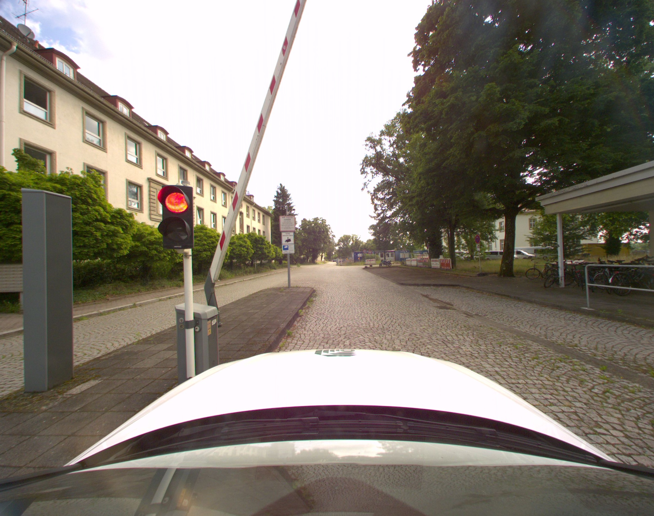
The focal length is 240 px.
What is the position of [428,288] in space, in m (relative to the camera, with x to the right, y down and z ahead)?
(5.07, 1.68, 12.82)

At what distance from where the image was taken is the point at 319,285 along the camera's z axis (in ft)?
46.9

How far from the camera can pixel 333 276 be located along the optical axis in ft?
72.6

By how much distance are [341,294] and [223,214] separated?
28.1 meters

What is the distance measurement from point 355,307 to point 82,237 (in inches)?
414

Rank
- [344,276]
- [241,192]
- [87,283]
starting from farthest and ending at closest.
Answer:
[344,276]
[87,283]
[241,192]

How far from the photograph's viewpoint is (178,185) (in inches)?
93.0

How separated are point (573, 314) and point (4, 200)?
54.9ft

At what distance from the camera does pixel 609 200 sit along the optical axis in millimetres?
7877

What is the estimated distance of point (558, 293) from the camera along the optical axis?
8.58 m

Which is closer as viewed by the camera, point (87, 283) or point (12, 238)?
point (12, 238)

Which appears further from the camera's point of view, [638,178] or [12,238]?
[12,238]

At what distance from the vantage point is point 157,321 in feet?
22.5

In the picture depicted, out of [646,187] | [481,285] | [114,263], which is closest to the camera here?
[646,187]

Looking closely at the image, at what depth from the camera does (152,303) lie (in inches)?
437

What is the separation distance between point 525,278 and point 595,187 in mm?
6828

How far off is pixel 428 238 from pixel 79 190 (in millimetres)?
35994

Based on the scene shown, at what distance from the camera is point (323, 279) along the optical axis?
62.5ft

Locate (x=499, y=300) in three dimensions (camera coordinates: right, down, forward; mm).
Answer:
(5923, 1550, 8622)

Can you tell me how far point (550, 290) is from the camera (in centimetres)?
938

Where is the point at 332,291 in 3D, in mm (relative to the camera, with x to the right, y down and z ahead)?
(23, 1675, 11998)

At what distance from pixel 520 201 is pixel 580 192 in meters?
6.45

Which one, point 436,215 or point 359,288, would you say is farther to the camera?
point 436,215
